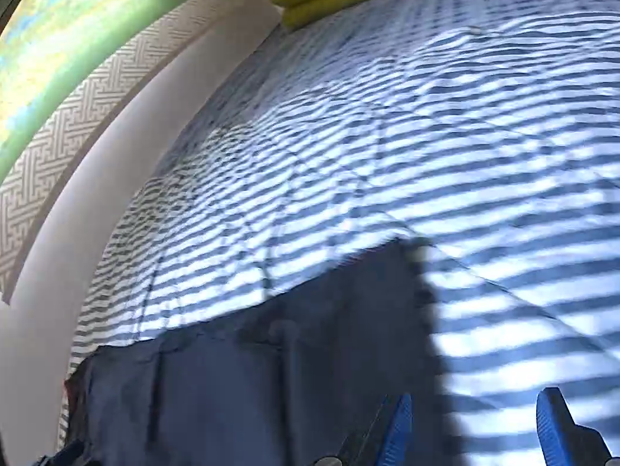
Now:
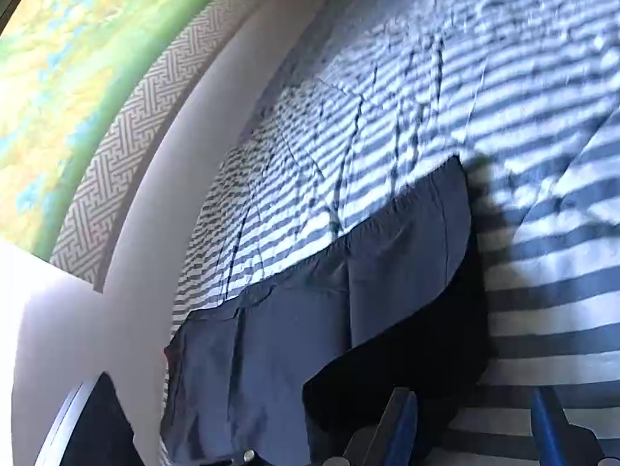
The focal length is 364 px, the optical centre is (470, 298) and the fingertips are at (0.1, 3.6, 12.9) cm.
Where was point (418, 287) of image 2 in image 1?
[362, 352]
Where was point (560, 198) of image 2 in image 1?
[492, 283]
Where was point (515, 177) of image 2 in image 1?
[451, 261]
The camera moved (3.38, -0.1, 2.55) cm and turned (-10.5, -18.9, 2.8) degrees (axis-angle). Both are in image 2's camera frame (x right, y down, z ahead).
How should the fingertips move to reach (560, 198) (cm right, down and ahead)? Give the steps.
Match in image 1: (492, 283)
Lens distortion: too large to triangulate
Depth ≈ 15.8 cm
Right of the camera ≈ 4.1 cm
Down from the camera ≈ -4.5 cm
Offset = (right, down, depth) - fingertips = (4.1, -4.5, 15.8) - (0.1, 3.6, 12.9) = (4.0, -8.1, 2.9) cm
Is that point where the fingertips would close? no
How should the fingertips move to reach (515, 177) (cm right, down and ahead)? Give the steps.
Match in image 1: (451, 261)
Lens distortion: small
With the camera's turn undone = (451, 261) rotated by (10.5, 18.9, -2.8) degrees = (572, 186)
Disparity in x = 572 - 515 = 57 px
Pixels from centre = 572 - 470 = 102 px
Depth = (focal length × move right - pixels from centre × move ahead) / disparity = (364 × 3.38 - 102 × 2.55) / 57 = (1230.32 - 260.1) / 57 = 970.22 / 57 = 17.0 cm
Right of the camera ≈ 2.2 cm
Down from the camera ≈ -5.9 cm
Offset = (right, down, depth) - fingertips = (2.2, -5.9, 17.0) - (0.1, 3.6, 12.9) = (2.1, -9.5, 4.1) cm
Is that point where the fingertips would close? no
